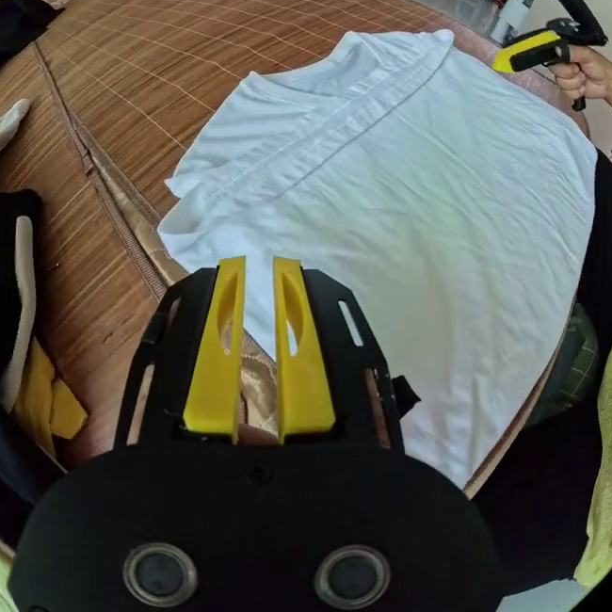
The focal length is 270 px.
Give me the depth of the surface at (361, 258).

Looks like 27.2 cm.

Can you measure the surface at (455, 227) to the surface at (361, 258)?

Around 13.0 cm, point to point.

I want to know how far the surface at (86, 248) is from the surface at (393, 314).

Somewhere around 38.8 cm.

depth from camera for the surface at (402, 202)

29.2 cm or so.

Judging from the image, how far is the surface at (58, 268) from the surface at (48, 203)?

About 13.3 cm.

